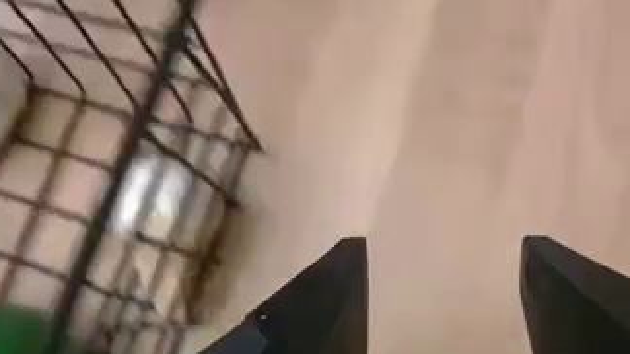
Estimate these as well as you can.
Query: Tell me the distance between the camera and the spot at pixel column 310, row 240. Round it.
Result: Looks like 26 centimeters.
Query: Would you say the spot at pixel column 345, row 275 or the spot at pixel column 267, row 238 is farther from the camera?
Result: Looks like the spot at pixel column 267, row 238.
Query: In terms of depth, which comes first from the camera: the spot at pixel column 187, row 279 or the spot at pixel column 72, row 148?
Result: The spot at pixel column 187, row 279 is closer.
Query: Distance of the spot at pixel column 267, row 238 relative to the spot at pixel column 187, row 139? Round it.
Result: Roughly 6 centimeters.
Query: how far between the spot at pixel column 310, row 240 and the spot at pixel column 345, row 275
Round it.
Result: That's roughly 17 centimeters.
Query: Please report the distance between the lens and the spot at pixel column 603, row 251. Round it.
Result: Close to 23 centimeters.
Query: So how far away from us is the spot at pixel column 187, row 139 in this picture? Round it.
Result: It's roughly 29 centimeters from the lens.
